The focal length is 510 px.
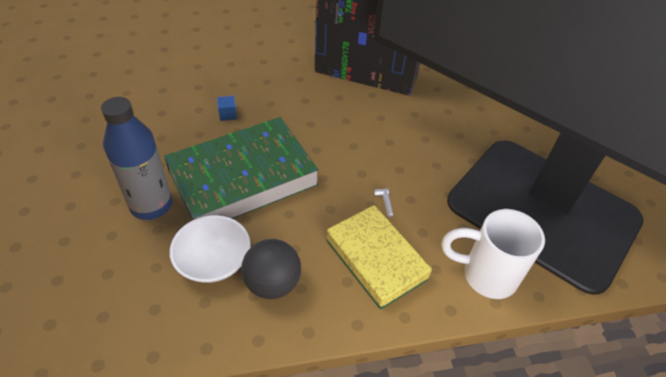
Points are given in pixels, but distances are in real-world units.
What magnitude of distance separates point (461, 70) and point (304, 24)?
1.340 feet

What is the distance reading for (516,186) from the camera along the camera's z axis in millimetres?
700

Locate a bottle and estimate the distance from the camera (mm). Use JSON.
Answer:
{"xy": [135, 160], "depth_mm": 569}

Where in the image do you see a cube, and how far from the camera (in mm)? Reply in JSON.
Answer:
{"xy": [227, 107], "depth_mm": 754}

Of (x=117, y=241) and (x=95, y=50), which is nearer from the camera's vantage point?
(x=117, y=241)

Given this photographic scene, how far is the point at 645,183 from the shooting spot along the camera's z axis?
0.729m

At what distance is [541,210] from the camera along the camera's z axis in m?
0.675

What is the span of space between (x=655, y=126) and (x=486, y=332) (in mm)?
277

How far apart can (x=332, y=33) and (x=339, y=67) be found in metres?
0.060

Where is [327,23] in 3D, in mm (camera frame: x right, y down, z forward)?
(-9, -251, 780)

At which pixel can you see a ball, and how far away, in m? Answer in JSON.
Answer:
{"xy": [271, 269], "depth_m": 0.540}

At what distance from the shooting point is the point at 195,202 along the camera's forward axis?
631mm

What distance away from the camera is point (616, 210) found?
2.236 feet

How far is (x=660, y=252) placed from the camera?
65.3 cm

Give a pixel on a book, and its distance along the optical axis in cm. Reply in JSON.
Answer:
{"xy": [241, 170], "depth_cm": 66.8}

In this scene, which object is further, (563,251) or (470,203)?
(470,203)

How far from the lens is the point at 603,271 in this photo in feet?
2.029

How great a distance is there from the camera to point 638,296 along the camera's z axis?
61.0cm

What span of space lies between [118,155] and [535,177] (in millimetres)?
536

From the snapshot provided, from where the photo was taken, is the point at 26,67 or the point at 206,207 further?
the point at 26,67

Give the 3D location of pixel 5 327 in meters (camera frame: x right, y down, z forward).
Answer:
(-0.350, 0.148, 0.549)
